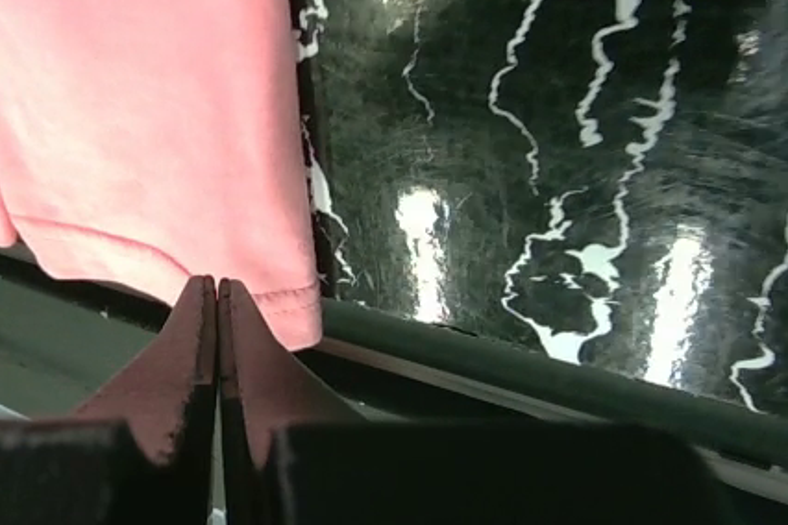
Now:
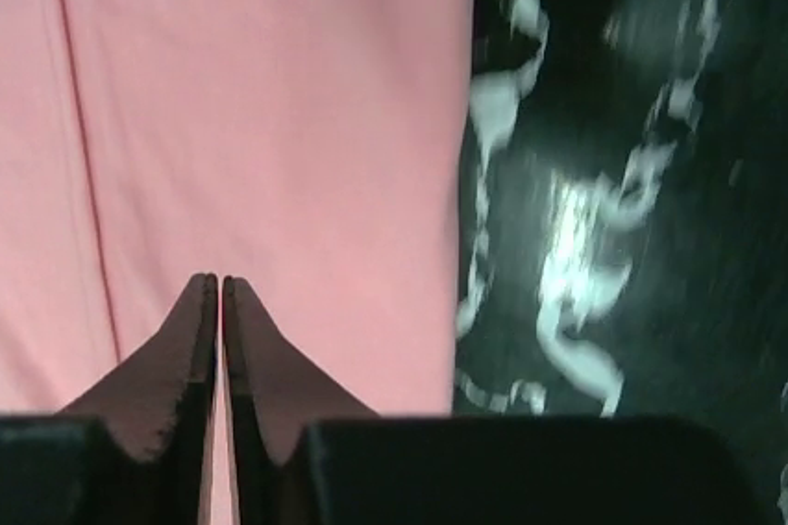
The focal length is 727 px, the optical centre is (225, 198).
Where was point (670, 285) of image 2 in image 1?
out of view
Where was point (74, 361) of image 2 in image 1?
out of view
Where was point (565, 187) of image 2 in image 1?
out of view
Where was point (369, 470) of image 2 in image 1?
on the gripper
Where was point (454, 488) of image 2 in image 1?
on the gripper
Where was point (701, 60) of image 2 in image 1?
out of view
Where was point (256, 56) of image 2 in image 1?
out of view
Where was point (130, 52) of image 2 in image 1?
out of view
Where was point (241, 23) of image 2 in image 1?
out of view
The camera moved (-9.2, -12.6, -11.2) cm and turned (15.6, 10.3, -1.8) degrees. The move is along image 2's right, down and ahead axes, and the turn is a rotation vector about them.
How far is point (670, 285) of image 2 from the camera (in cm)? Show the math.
In image 1: out of view, so can't triangulate
Estimated depth ≈ 20.1 cm
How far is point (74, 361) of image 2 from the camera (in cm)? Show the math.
In image 1: out of view, so can't triangulate
Estimated depth ≈ 30.5 cm
